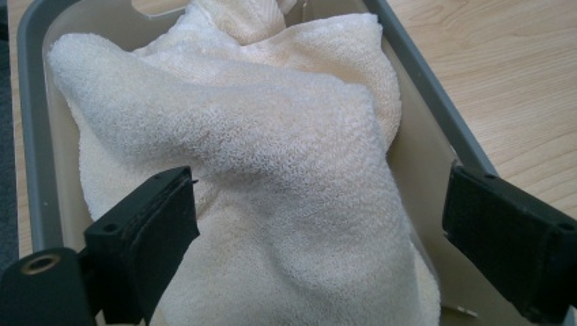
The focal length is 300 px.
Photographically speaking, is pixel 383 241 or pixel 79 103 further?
pixel 79 103

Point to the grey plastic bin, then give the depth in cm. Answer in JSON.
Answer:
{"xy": [31, 136], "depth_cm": 13.6}

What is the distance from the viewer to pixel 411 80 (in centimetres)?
15.5

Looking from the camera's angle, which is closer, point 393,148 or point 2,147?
point 393,148

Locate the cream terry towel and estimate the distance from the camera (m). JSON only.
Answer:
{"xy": [272, 156], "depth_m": 0.103}

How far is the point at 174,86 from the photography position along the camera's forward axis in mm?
116

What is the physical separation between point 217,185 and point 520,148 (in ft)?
0.77

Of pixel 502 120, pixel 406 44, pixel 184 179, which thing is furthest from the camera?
pixel 502 120

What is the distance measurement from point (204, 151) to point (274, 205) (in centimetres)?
3.4

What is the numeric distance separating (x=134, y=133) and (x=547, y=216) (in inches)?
5.22

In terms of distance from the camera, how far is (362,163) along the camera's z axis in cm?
10.5

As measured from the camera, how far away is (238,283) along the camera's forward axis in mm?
124

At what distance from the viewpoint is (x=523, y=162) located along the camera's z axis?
0.22m

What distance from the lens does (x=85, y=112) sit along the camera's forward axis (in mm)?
130

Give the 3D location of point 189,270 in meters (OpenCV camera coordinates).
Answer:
(-0.043, 0.047, 0.129)

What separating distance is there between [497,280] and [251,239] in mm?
88

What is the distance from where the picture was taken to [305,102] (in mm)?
108

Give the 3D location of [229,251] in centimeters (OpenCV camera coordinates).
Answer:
(-2.6, 3.9, 12.9)

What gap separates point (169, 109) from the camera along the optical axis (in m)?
0.11
